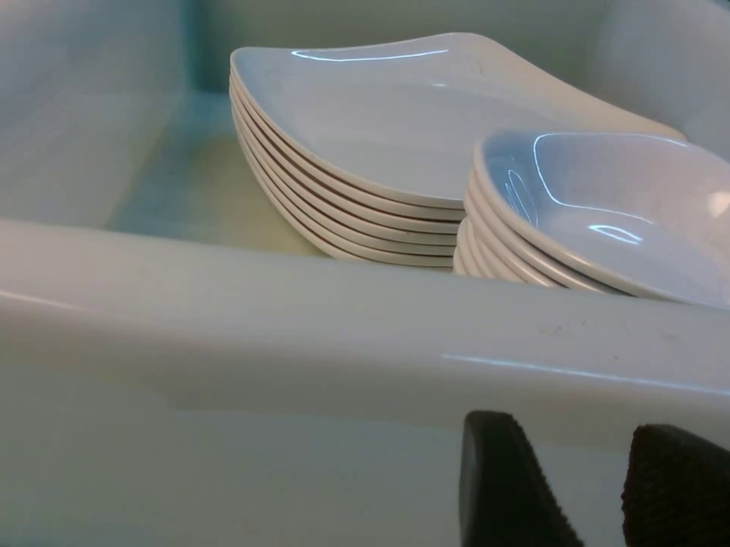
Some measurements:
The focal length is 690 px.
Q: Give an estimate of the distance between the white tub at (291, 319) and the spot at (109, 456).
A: That's roughly 8 cm.
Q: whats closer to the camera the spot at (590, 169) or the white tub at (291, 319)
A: The white tub at (291, 319) is nearer.
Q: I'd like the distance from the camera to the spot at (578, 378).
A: Its depth is about 12 cm.
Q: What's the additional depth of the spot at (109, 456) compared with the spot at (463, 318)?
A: Just about 4 cm.
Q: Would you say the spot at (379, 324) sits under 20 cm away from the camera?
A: Yes.
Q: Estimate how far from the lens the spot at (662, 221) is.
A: Around 29 cm.
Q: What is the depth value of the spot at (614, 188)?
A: I'd say 30 cm.
